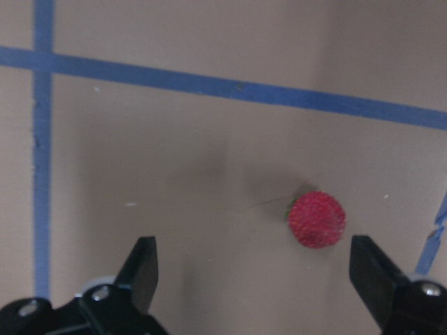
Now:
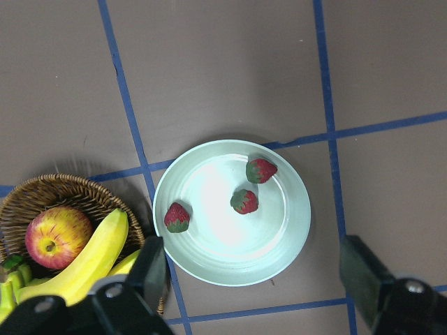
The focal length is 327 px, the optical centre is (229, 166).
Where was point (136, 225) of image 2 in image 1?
out of view
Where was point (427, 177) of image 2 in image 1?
[232, 218]
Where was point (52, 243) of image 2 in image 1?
out of view
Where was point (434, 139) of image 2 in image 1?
[260, 146]
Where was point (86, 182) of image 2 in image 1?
out of view
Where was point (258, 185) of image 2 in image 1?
out of view
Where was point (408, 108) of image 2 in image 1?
[225, 62]
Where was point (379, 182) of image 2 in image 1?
[136, 201]
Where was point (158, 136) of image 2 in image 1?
out of view
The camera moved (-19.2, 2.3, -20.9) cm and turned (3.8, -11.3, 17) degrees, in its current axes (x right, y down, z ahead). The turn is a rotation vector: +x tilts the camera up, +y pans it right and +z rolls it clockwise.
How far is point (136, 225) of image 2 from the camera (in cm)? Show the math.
Match in image 1: out of view, so can't triangulate
Depth by eye: about 40.4 cm
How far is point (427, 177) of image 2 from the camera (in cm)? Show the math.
Match in image 1: (232, 218)
Lens distortion: small
Corrected for the turn = (232, 218) rotated by (-3.8, 11.3, -17) degrees = (316, 229)
Parallax in x = 316 - 427 = -111 px
Pixels from centre = 316 - 229 = 87 px
Depth = (focal length * move right - pixels from centre * move ahead) / parallax = (327 * (-19.2) - 87 * (-20.9)) / (-111) = (-6278.4 - (-1818.3)) / (-111) = -4460.1 / (-111) = 40.2 cm
